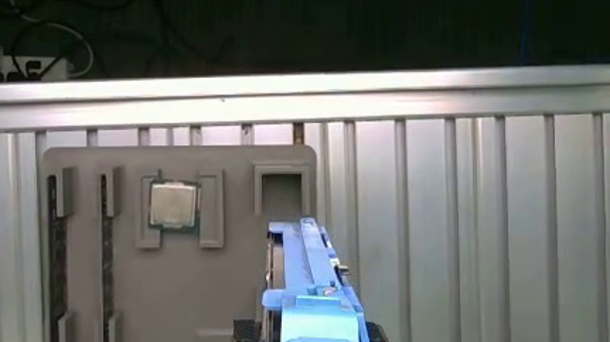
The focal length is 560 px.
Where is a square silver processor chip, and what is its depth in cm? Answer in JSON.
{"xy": [173, 199], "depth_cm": 41.3}
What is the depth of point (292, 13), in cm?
126.7
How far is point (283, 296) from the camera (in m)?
0.14
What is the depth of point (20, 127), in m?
0.43
